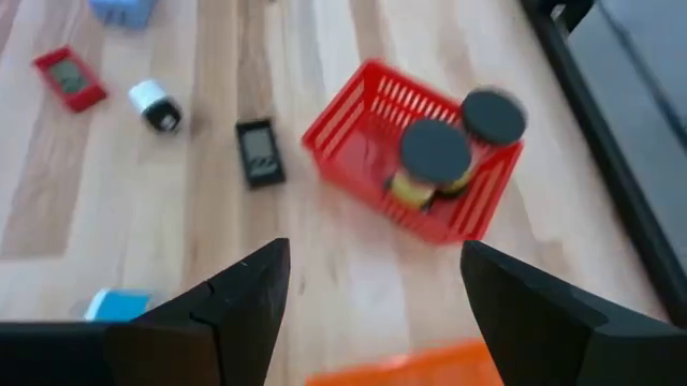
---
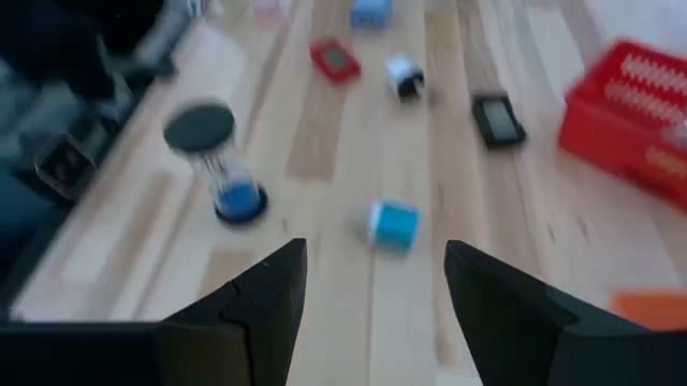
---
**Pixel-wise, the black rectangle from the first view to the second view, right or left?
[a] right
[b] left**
a

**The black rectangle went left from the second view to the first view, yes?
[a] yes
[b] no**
a

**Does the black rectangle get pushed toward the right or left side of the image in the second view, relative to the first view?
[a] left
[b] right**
b

